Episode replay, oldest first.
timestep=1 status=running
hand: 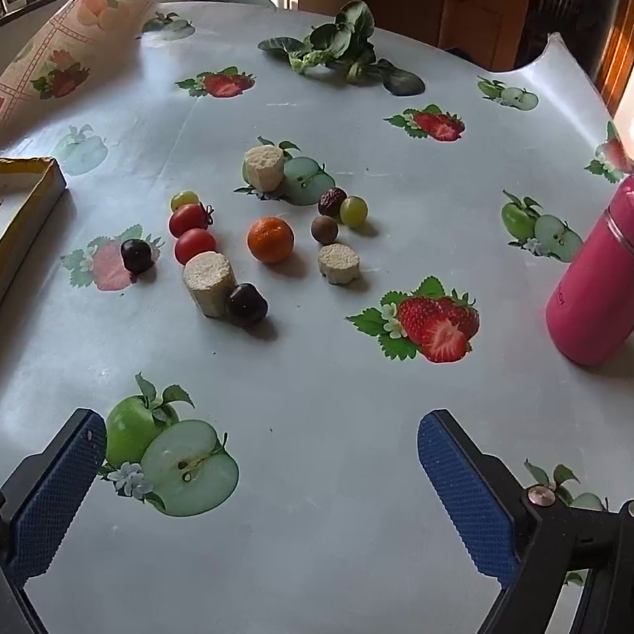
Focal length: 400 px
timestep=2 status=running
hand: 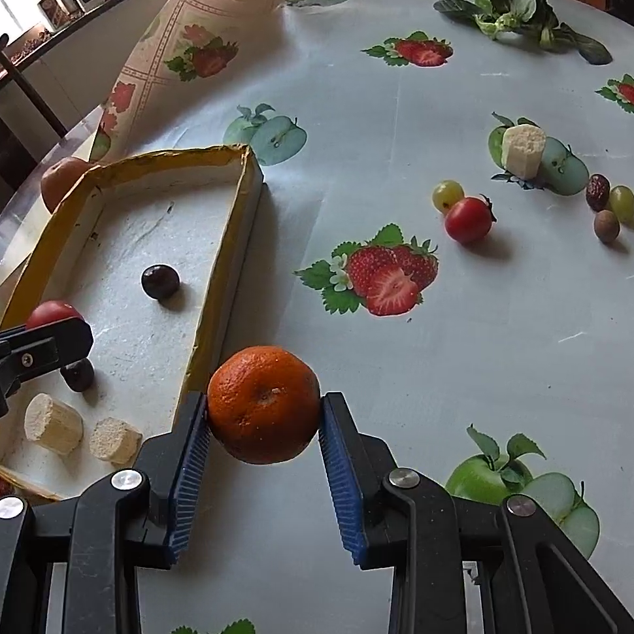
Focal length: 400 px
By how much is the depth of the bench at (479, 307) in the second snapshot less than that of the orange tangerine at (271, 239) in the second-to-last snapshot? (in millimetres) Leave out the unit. 73
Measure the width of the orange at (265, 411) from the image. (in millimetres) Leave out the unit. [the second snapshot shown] 33
